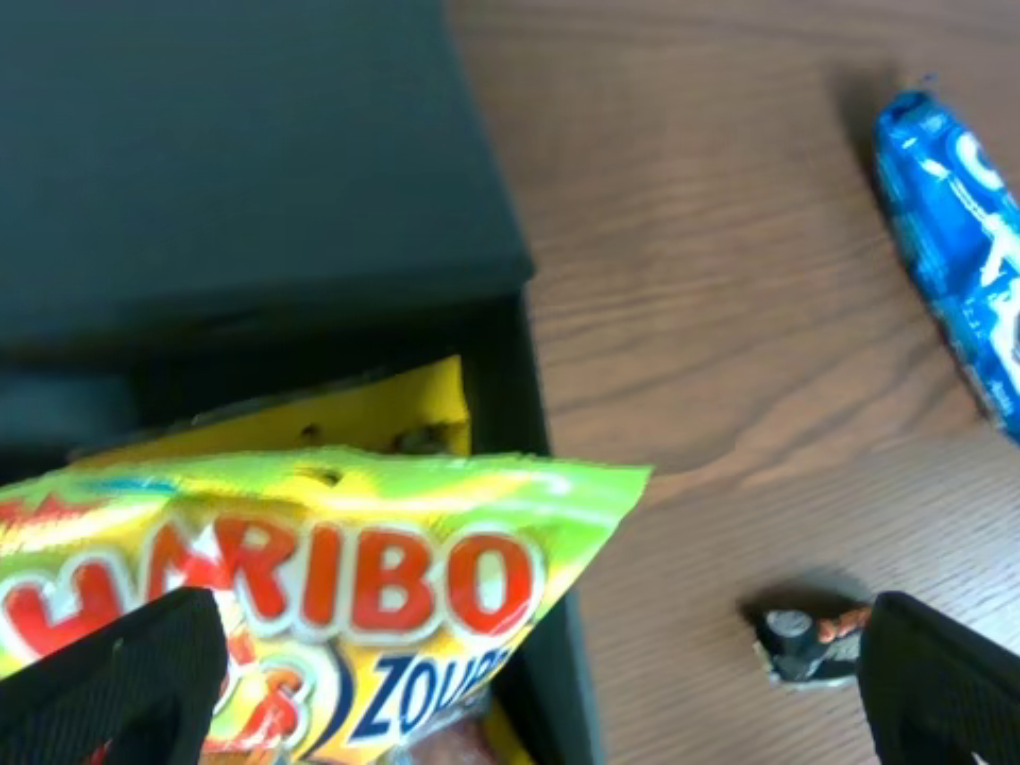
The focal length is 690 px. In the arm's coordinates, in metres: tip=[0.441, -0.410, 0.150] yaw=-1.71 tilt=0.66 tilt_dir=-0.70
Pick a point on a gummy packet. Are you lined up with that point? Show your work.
Gummy packet: pixel (387, 564)
Spot straight below the gripper: (434, 564)
Offset right in the image ≈ -0.009 m
Offset up in the image ≈ 0.000 m
Image right, in the arm's axes = (cos(yaw), sin(yaw)) = (cos(-1.71), sin(-1.71)) = (-0.139, -0.990)
Image up, in the arm's axes = (-sin(yaw), cos(yaw)) = (0.990, -0.139)
Move = offset right × image right + offset up × image up = -0.009 × (-0.139, -0.990) + 0.000 × (0.990, -0.139) = (0.001, 0.009) m
Goal = tip + move = (0.441, -0.410) + (0.001, 0.009) = (0.442, -0.401) m
Distance to move = √(0.001² + 0.009²) = 0.009 m
Lined up (within 0.02 m)? 0.009 < 0.02, so yes
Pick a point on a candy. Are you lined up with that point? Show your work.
Candy: pixel (978, 262)
Spot straight below the gripper: (434, 564)
Offset right in the image ≈ 0.257 m
Offset up in the image ≈ 0.107 m
Image right, in the arm's axes = (cos(yaw), sin(yaw)) = (cos(-1.71), sin(-1.71)) = (-0.139, -0.990)
Image up, in the arm's axes = (-sin(yaw), cos(yaw)) = (0.990, -0.139)
Move = offset right × image right + offset up × image up = 0.257 × (-0.139, -0.990) + 0.107 × (0.990, -0.139) = (0.070, -0.269) m
Goal = tip + move = (0.441, -0.410) + (0.070, -0.269) = (0.511, -0.679) m
Distance to move = √(0.070² + (-0.269)²) = 0.278 m
Lined up (within 0.02 m)? 0.278 ≥ 0.02, so no
